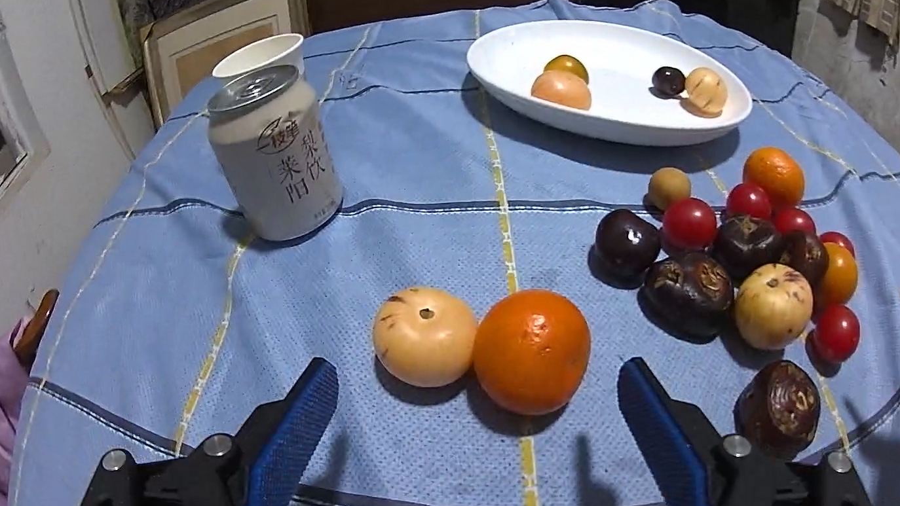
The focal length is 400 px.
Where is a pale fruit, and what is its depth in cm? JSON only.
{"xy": [425, 334], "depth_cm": 14.3}
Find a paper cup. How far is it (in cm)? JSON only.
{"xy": [259, 55], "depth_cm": 24.4}
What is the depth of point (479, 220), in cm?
22.4
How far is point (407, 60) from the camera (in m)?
0.408
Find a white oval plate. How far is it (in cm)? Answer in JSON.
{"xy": [618, 121], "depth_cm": 22.9}
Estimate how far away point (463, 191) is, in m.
0.242
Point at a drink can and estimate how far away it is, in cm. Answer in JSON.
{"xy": [276, 158], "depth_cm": 18.1}
